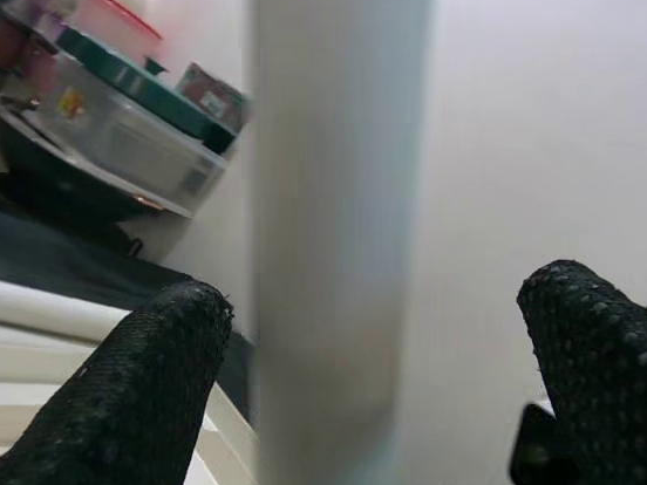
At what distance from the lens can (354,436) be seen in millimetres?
94

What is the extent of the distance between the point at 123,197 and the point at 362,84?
0.932 metres

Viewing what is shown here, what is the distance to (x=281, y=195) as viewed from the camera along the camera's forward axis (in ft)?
0.287

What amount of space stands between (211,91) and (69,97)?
31.3 cm

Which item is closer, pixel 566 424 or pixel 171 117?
pixel 566 424

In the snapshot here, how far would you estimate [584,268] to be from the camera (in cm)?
9.0

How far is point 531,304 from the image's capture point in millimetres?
93

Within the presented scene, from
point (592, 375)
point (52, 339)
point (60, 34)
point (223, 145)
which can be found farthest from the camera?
point (223, 145)

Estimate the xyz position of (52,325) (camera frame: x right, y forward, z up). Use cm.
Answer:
(-25.6, 45.5, -7.8)

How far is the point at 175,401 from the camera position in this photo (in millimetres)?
74

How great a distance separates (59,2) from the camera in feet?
3.528

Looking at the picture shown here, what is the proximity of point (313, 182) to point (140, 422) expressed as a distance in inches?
1.78

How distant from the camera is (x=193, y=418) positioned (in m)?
0.081

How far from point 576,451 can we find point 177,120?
97.7 centimetres

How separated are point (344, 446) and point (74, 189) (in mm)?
957

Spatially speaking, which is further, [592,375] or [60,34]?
[60,34]

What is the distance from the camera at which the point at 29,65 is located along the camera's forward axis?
106.2cm

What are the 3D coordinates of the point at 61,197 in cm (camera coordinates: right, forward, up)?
(-49.1, 91.1, 8.4)

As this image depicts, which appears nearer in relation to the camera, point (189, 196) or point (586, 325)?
point (586, 325)

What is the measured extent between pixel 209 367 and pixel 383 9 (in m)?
0.067

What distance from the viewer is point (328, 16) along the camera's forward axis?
7.5 centimetres

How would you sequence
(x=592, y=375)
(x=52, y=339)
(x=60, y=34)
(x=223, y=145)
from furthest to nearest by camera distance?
(x=223, y=145) > (x=60, y=34) > (x=52, y=339) > (x=592, y=375)

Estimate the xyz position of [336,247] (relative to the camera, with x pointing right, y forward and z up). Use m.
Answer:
(0.002, 0.084, -0.001)
